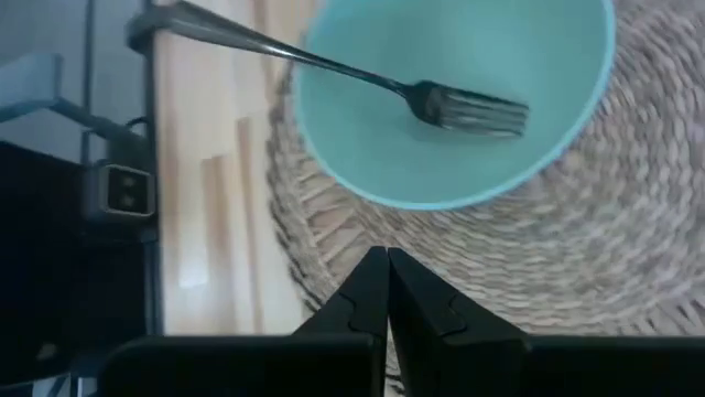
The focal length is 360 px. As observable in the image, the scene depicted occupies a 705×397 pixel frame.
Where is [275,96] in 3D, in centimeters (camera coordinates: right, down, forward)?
(-6.4, -8.7, 29.8)

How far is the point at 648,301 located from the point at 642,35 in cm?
14.6

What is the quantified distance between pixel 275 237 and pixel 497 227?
0.159 metres

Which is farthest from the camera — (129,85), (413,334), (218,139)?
(129,85)

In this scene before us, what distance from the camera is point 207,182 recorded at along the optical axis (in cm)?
31.7

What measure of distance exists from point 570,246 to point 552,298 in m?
0.030

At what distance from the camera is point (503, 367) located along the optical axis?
0.130ft

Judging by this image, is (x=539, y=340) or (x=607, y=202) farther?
(x=607, y=202)

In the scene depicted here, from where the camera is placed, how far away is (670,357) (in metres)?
0.035

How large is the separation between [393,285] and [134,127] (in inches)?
14.92

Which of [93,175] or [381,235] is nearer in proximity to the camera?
[381,235]

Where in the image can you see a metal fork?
(441, 105)

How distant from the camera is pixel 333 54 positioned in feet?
0.705

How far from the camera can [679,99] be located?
188 millimetres

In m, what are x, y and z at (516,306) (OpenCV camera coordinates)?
(0.092, 0.060, 0.201)

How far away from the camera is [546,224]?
203 mm

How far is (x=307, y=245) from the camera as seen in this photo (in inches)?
10.26

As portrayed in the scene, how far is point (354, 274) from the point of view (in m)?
0.085
